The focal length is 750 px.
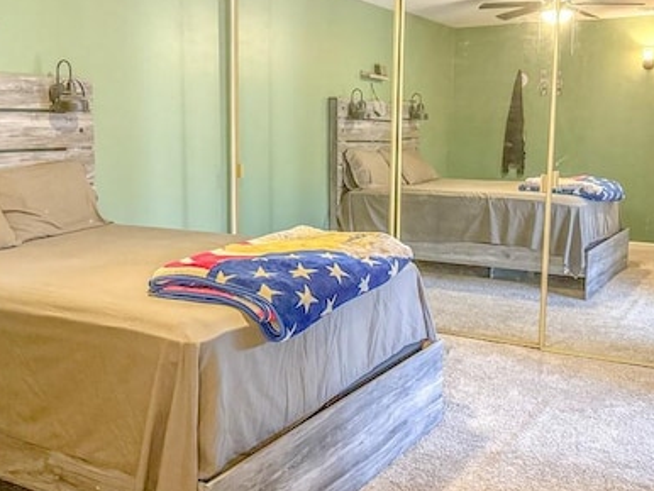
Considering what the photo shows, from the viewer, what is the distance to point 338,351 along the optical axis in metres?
2.50

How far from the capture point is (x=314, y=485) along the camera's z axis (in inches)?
91.8

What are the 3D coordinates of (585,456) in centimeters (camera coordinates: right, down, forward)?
(99, 80, 291)

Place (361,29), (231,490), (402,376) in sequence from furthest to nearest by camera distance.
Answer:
(361,29), (402,376), (231,490)

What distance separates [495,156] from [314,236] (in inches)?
83.5

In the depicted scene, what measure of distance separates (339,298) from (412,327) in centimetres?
71

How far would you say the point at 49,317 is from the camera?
216cm

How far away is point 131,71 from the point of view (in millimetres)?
4304

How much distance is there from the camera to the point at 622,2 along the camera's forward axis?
4513 millimetres

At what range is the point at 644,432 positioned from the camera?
3.15 meters

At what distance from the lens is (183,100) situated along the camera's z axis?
4.74m

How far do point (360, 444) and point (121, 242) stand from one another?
1.40 m

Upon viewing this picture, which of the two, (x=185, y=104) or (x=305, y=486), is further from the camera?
(x=185, y=104)

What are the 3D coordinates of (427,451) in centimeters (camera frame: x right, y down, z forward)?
(39, 80, 294)

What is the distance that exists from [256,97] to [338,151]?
2.22ft

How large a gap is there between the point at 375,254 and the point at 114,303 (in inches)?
37.8

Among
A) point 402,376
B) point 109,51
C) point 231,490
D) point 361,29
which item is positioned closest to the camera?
point 231,490

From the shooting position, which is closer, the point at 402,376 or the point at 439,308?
the point at 402,376

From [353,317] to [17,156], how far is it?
78.9 inches

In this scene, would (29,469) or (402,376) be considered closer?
(29,469)

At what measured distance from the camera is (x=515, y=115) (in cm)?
449

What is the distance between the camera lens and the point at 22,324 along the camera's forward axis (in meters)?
2.20

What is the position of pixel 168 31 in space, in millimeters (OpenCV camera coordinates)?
(-973, -1315, 4557)
